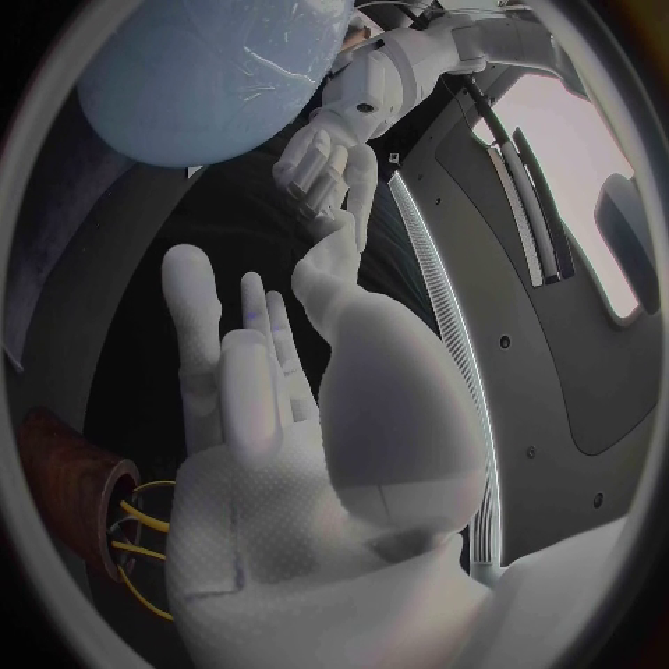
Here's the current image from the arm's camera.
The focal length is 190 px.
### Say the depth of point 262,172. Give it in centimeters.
roughly 91.2 cm

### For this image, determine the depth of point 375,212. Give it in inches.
roughly 64.1 in

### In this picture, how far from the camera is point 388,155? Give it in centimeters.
roughly 219.0 cm

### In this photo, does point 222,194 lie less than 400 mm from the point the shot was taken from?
no

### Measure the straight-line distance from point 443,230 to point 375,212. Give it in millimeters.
roughly 715 mm

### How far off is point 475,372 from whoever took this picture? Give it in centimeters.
roughly 113.0 cm

